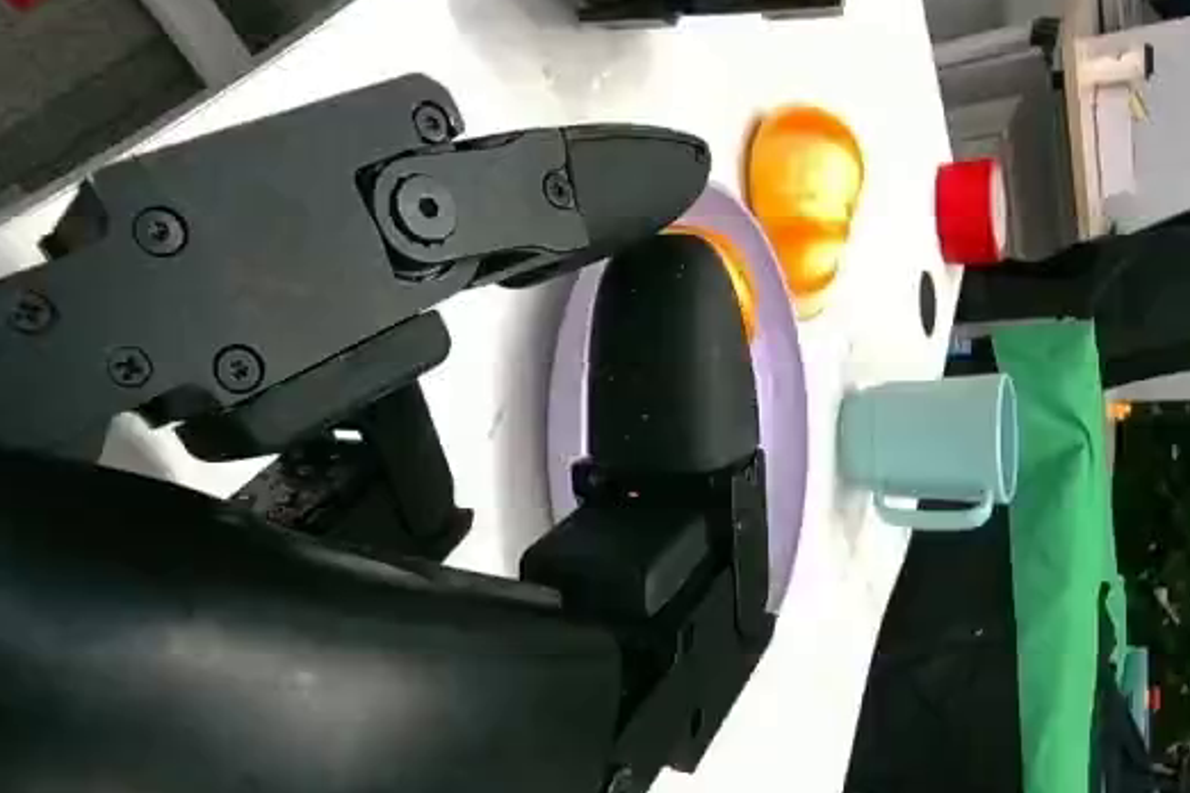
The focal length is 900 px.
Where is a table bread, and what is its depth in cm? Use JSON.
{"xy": [803, 172], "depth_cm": 42.2}
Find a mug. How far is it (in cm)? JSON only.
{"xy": [928, 447], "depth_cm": 52.1}
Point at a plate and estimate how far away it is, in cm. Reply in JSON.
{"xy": [789, 507], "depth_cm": 40.7}
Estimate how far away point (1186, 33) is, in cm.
178.6
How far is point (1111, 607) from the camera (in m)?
1.17
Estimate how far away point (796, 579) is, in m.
0.49
